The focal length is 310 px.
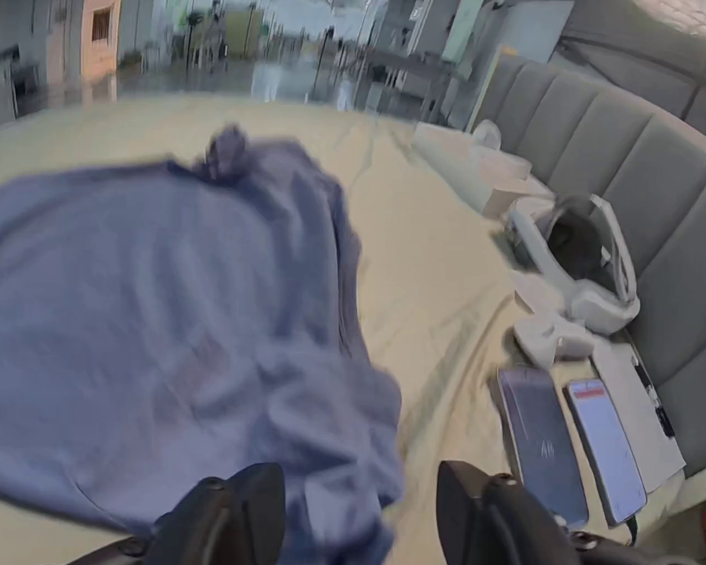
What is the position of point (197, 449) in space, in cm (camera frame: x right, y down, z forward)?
(-10.3, 10.5, 16.9)

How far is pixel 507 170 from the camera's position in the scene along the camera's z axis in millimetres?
607

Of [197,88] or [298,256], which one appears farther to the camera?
[197,88]

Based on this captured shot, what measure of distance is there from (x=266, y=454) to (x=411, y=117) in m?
4.542

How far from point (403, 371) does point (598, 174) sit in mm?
565

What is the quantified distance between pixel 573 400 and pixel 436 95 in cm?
383.4

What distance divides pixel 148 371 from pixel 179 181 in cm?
31.6

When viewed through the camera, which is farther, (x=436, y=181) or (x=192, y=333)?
(x=436, y=181)

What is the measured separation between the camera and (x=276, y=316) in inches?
10.66

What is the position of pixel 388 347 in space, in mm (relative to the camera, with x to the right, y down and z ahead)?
(31, 56, 269)

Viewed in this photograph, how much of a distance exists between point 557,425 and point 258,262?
341 millimetres

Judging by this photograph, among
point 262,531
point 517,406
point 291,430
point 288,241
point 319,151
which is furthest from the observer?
point 319,151

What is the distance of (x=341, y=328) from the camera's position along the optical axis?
0.264m

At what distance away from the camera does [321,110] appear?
89.5 cm

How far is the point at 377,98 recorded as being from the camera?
3.463 metres

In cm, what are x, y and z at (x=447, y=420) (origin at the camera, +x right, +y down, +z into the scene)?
(7.5, 10.6, 22.3)

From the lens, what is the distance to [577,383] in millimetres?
284

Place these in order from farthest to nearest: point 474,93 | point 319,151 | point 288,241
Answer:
point 474,93 → point 319,151 → point 288,241

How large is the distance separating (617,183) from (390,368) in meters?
0.546

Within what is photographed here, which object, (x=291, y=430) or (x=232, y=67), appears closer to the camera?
(x=291, y=430)

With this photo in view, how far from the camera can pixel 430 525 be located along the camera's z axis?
0.159 m

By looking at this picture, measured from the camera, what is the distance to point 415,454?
7.75 inches

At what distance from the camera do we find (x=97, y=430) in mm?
156
